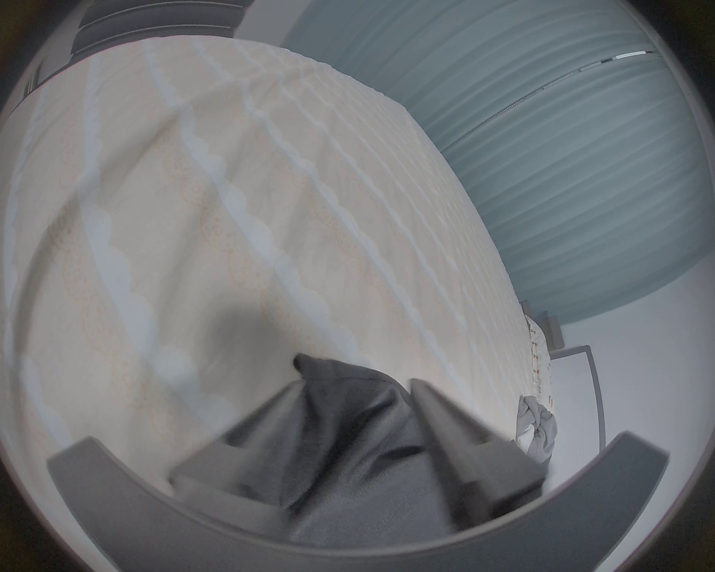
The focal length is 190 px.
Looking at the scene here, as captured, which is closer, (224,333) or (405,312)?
(224,333)

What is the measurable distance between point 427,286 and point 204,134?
0.24m

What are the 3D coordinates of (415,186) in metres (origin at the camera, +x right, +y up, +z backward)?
(0.099, 0.167, -0.295)

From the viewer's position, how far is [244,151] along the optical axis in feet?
0.35

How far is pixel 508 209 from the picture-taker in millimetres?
991

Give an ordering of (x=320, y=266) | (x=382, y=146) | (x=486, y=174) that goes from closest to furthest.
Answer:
(x=320, y=266), (x=382, y=146), (x=486, y=174)

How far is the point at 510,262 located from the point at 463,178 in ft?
2.26

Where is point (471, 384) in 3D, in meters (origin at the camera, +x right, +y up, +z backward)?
(0.148, -0.127, -0.208)

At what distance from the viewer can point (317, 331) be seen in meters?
0.10

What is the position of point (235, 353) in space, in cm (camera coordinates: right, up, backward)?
(-5.4, -3.1, -7.5)

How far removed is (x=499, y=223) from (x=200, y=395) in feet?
4.94

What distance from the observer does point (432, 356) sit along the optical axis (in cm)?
16.7

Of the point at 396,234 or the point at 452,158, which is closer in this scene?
the point at 396,234

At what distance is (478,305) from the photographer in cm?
31.2

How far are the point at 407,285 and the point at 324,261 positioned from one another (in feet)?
0.29

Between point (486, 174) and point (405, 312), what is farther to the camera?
point (486, 174)

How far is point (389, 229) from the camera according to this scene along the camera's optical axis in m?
0.19

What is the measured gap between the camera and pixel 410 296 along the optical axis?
0.568 ft

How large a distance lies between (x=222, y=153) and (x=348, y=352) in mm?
153

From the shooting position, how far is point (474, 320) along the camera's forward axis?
0.28 metres

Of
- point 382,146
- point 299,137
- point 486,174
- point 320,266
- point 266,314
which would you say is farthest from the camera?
point 486,174

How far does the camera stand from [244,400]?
0.07 metres

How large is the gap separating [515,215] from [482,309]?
45.09 inches
